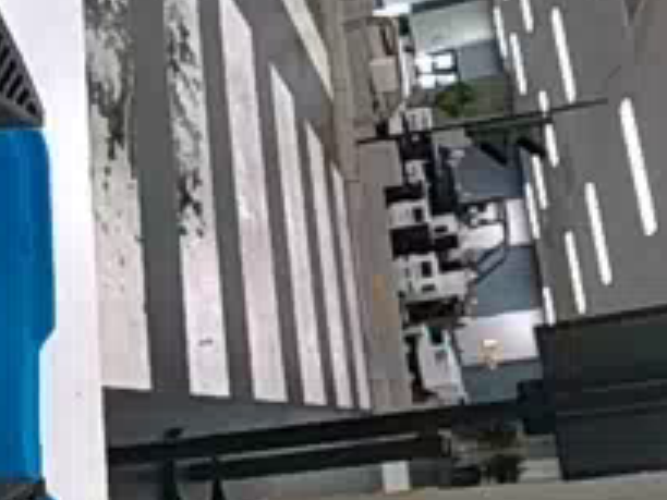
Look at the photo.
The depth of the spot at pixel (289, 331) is 409.4 centimeters.
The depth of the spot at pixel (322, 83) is 673.8 centimeters.
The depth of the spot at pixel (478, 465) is 1328.7 centimeters.
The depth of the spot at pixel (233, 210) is 344.6 centimeters.
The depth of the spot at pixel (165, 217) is 261.9 centimeters.
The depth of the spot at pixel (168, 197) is 267.6 centimeters.
